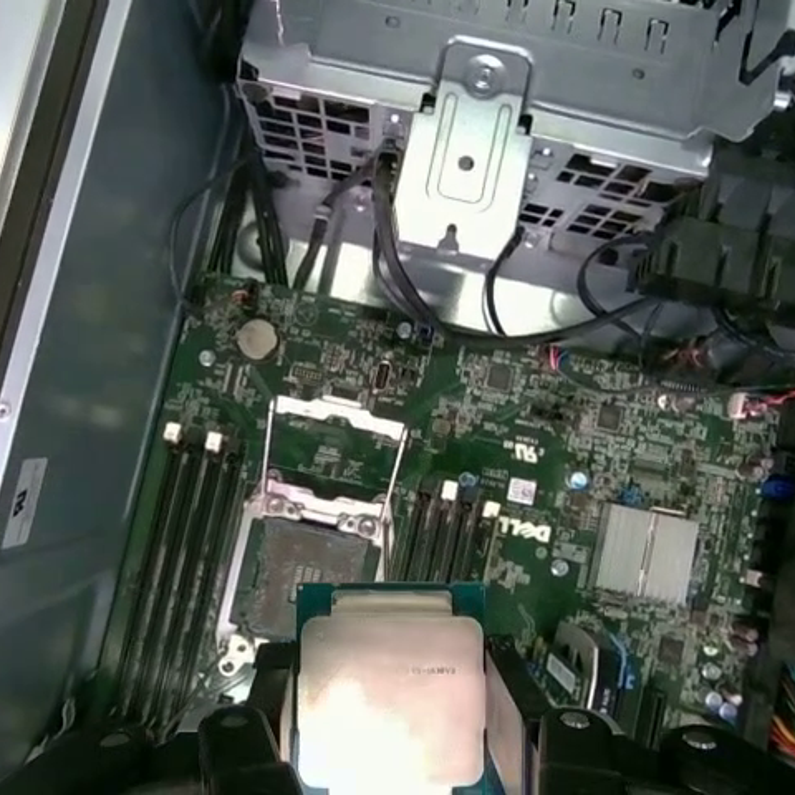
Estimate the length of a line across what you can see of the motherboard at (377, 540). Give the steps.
Real span ~ 30.2 cm
Edges: (142, 489), (740, 621)
Apparent span = sqrt((740 - 142)**2 + (621 - 489)**2) = 612 px
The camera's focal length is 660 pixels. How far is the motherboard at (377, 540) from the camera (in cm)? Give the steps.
Depth = focal length * real span / apparent span = 660 * 30.2 / 612 = 32.6 cm
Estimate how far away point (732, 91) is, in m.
0.227
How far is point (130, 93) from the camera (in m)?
0.222
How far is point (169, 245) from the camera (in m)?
0.299
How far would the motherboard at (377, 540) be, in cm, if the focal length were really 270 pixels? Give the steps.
Depth = focal length * real span / apparent span = 270 * 30.2 / 612 = 13.3 cm
